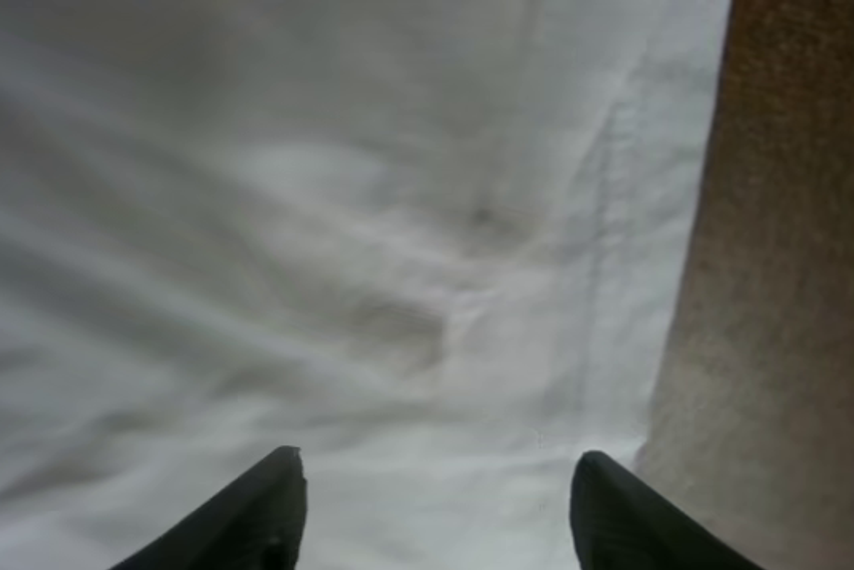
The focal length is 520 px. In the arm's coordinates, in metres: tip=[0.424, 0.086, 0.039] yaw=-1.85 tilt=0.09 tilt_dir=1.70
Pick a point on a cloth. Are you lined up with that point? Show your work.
Cloth: pixel (312, 214)
Going straight down, the gripper lands at: (452, 339)
Gap right in the picture ≈ -0.034 m
Gap up in the picture ≈ 0.033 m
Picture right, in the arm's axes = (cos(yaw), sin(yaw)) = (cos(-1.85), sin(-1.85)) = (-0.276, -0.961)
Picture up, in the arm's axes = (-sin(yaw), cos(yaw)) = (0.961, -0.276)
Move = gap right * picture right + gap up * picture up = -0.034 * (-0.276, -0.961) + 0.033 * (0.961, -0.276) = (0.041, 0.024) m
New position = tip + move = (0.424, 0.086) + (0.041, 0.024) = (0.465, 0.110) m
Distance to move = sqrt(0.041^2 + 0.024^2) = 0.048 m
Lined up (within 0.02 m)? 0.048 >= 0.02, so no
